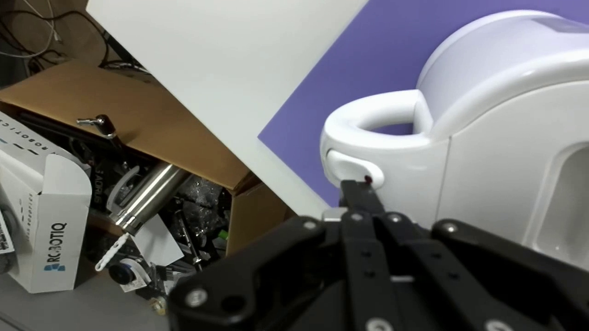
the spot at pixel [407, 121] depth value - 26.2 cm.
distance from camera to the spot at pixel [2, 162] - 86.5 cm.
sensor-to-spot at pixel [75, 18] distance - 136.8 cm.
distance from the spot at pixel [370, 281] to the spot at pixel [407, 121] - 19.9 cm.
range to the spot at pixel [370, 281] - 8.6 cm.
straight-line distance the spot at pixel [355, 147] to the spot at pixel [2, 162] - 104.6 cm.
depth at the spot at pixel [14, 278] - 104.9 cm.
shallower of the spot at pixel [49, 250] and the spot at pixel [355, 147] - The spot at pixel [355, 147].
